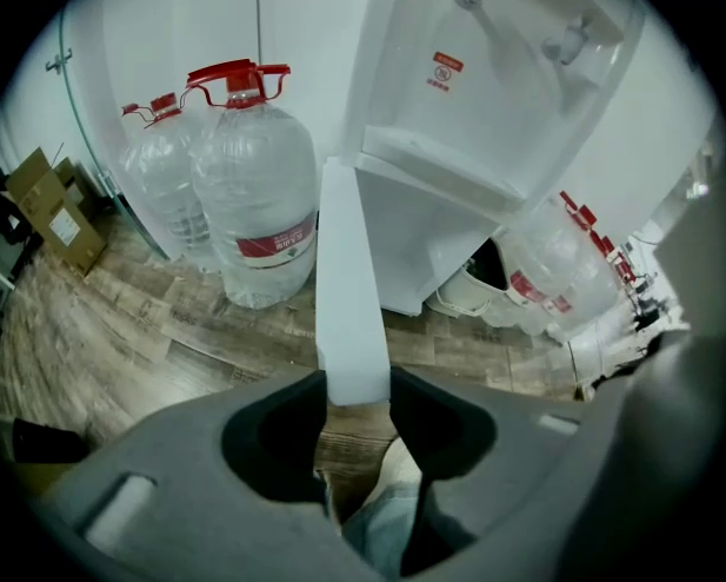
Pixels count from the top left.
How much farther pixel [452, 257] is than pixel [393, 132] from the camera: 196 millimetres.
Looking through the camera, pixel [271, 325] is about 468 millimetres away.
In this image, the depth of pixel [434, 397] is roughly 61 millimetres.
In this image, the depth of pixel [268, 237] is roughly 316 millimetres.
Pixel [460, 415] sits 48 millimetres from the camera.
The scene depth at pixel [270, 129] is 185 millimetres.
